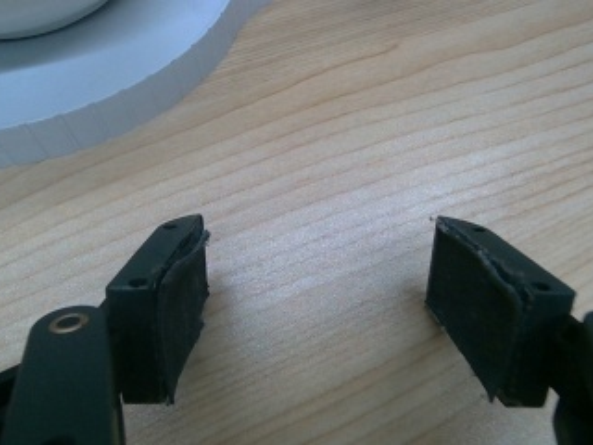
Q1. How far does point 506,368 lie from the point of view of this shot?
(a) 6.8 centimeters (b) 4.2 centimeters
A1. (a)

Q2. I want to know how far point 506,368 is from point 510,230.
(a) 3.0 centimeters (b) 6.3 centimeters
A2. (b)

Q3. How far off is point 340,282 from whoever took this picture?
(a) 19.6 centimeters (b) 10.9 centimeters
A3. (b)

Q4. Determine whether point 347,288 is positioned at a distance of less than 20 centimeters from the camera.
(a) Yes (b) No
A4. (a)

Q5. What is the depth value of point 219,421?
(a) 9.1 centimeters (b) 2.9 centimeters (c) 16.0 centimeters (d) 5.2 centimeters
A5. (a)

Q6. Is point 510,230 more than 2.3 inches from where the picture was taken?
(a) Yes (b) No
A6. (a)

